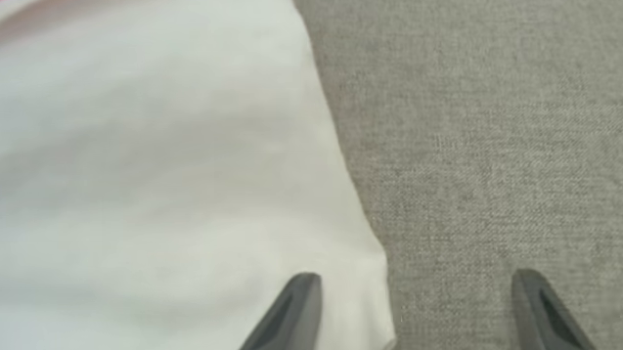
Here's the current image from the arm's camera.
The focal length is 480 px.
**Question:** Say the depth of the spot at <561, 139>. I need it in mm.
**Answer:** 136

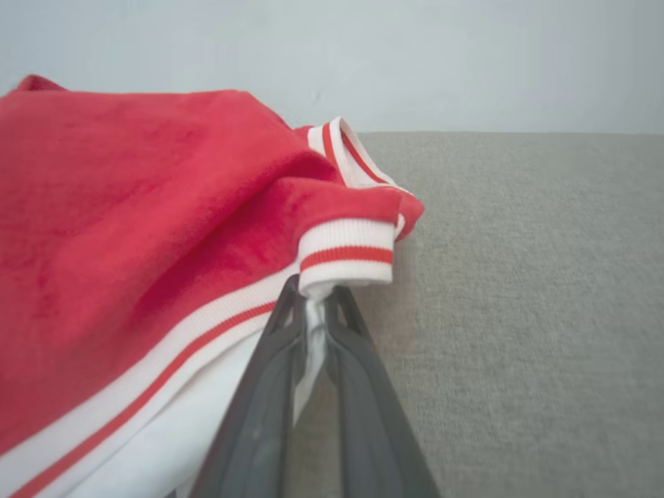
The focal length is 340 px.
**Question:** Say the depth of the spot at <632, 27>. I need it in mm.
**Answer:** 417

